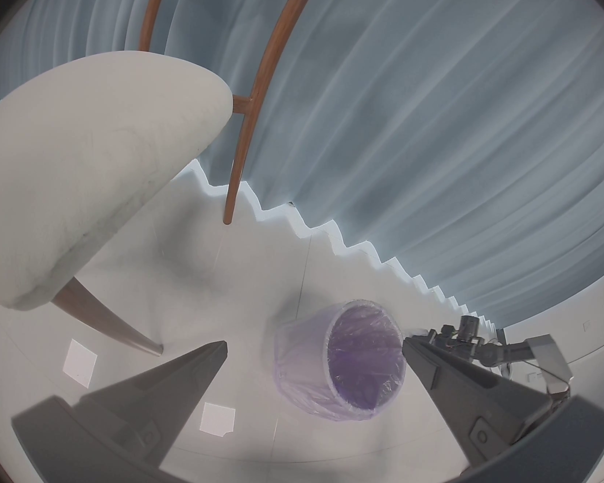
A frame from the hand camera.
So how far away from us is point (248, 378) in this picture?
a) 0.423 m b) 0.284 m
a
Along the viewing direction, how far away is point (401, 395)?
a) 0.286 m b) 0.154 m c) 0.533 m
c
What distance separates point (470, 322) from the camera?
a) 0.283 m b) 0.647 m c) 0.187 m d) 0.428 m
d
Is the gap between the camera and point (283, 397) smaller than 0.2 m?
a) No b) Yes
a
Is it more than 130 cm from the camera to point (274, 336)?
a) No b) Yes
a
